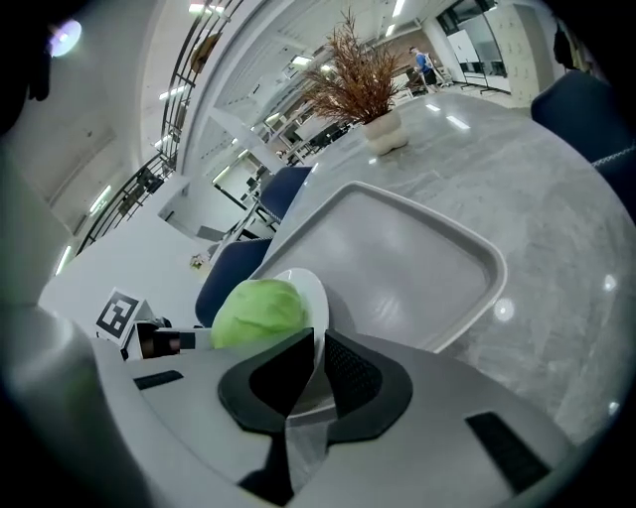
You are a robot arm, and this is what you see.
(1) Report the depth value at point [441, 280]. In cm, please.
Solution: 10.4
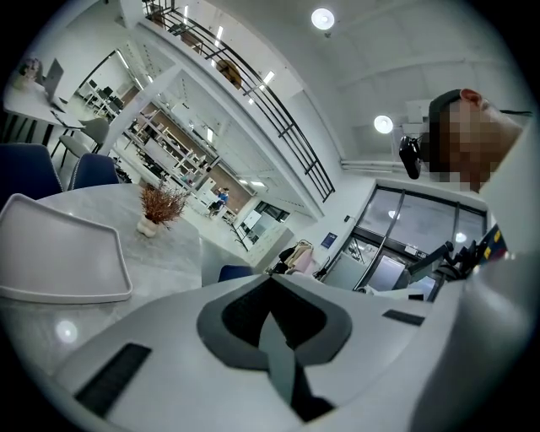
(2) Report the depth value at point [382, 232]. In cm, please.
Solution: 282.8
